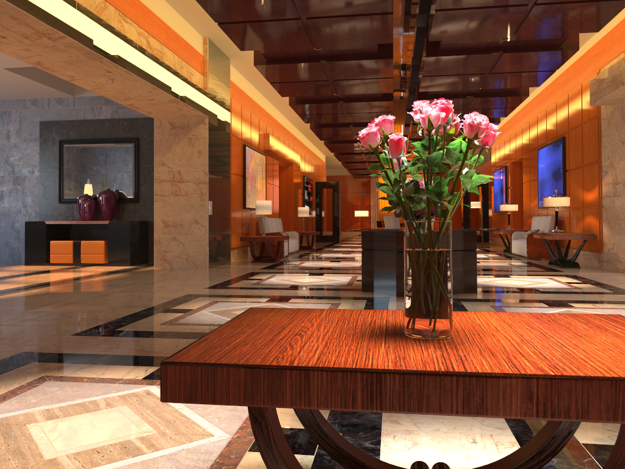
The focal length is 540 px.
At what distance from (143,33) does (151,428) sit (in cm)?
645

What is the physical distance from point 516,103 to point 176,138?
22.8 ft

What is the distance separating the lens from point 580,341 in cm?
129

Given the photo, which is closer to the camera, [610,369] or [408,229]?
[610,369]

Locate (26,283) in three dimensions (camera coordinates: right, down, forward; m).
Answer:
(-3.91, 0.97, 7.39)

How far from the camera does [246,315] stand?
5.47ft

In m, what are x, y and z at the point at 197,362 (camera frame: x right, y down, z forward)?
(-0.24, 0.31, 1.11)

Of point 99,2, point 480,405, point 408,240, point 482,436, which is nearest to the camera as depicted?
point 480,405

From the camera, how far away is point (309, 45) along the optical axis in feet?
24.7

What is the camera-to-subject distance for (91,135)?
11.2 meters

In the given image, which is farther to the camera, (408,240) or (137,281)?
(137,281)

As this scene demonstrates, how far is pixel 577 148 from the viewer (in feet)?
34.6

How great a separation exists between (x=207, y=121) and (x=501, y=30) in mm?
5205

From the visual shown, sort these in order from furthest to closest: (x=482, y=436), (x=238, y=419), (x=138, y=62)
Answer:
(x=138, y=62)
(x=238, y=419)
(x=482, y=436)

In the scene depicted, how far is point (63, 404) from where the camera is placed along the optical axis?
2.45 m

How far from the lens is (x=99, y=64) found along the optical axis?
6.52m

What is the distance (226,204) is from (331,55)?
3912 mm

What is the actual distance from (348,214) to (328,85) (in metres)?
24.2

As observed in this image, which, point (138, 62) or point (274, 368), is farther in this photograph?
point (138, 62)

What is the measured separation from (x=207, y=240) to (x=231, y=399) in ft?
28.9

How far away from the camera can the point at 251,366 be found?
109 centimetres

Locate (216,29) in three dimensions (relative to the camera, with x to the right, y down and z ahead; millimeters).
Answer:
(-1672, -3185, 9406)

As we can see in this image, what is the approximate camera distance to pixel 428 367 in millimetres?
1062
